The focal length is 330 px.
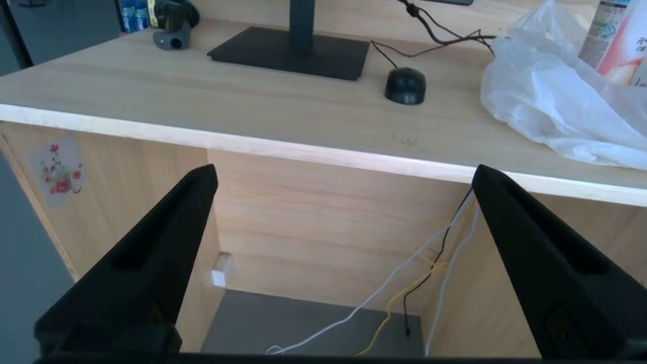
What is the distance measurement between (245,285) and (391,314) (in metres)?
0.527

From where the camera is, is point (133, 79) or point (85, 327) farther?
point (133, 79)

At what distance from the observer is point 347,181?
0.865m

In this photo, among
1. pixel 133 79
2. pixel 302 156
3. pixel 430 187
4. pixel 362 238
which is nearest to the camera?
pixel 302 156

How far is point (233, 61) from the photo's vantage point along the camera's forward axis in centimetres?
46.7

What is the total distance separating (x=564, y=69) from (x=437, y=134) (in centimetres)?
14.3

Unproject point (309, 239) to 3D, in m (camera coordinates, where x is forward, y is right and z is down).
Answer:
(1.011, -0.033, 0.153)

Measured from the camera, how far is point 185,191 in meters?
0.109

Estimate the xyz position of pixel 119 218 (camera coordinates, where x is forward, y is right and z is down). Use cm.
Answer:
(57.4, -34.7, 5.2)

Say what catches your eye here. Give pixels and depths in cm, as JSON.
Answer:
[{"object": "counter", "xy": [202, 91], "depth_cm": 38.0}]

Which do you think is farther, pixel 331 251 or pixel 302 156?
pixel 331 251

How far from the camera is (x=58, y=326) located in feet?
0.211

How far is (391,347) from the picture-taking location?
3.549 feet

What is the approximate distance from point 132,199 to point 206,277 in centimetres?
49.8

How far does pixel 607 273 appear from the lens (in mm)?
78

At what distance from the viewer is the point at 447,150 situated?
31.8 cm

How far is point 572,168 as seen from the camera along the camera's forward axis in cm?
31.0

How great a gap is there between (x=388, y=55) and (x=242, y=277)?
895mm
